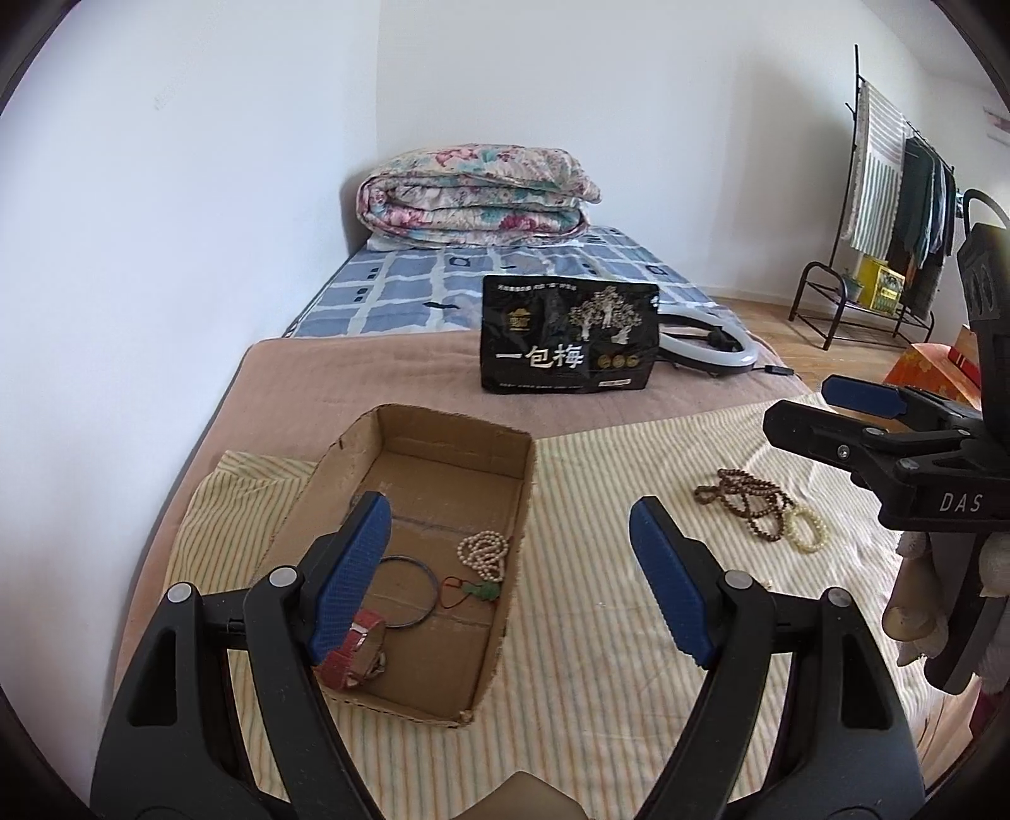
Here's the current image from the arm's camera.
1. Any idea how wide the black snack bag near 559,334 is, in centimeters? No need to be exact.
approx. 15 centimeters
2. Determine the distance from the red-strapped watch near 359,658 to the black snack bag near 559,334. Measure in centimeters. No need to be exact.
approx. 41 centimeters
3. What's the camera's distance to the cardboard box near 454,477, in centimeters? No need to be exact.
approx. 38 centimeters
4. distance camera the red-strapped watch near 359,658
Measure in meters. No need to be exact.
approx. 0.19 meters
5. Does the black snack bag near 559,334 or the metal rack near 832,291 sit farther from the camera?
the metal rack
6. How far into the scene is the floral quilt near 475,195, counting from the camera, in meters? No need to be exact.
approx. 1.05 meters
